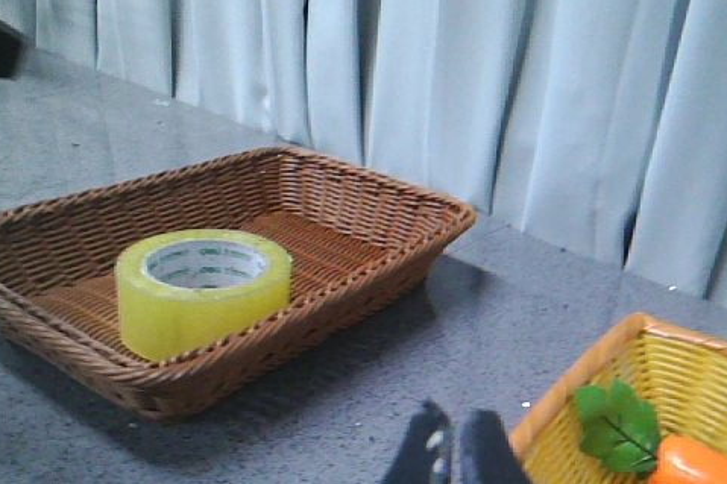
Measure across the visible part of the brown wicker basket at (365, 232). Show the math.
True size ≈ 33.3 cm
Opposite edges: (7, 335), (474, 221)
Size in the image = √((474 − 7)² + (335 − 221)²) = 481 px
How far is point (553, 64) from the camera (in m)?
0.672
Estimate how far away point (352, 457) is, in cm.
43.2
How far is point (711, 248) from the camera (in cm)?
66.2
